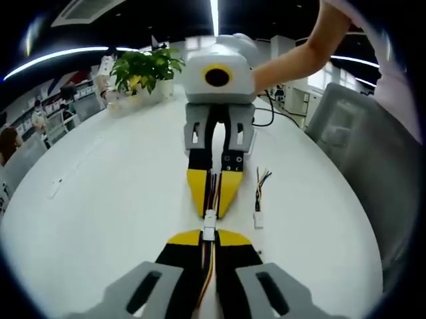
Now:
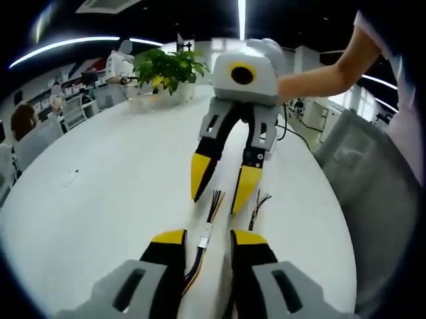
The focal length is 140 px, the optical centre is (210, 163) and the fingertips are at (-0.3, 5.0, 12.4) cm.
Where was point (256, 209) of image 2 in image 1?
[259, 188]
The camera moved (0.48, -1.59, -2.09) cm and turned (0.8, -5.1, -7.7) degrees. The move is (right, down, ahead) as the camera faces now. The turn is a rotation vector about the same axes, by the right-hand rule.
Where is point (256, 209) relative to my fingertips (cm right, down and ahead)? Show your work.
In image 1: (259, 188)
Lens distortion: too large to triangulate
Estimated depth ≈ 18.3 cm
Right of the camera ≈ 6.5 cm
Down from the camera ≈ 6.5 cm
From the fingertips = (right, down, depth) − fingertips = (6.5, 6.5, 18.3) − (-0.3, 5.0, 12.4) = (6.8, 1.5, 5.9) cm
Would closing now pinch that exact spot? no
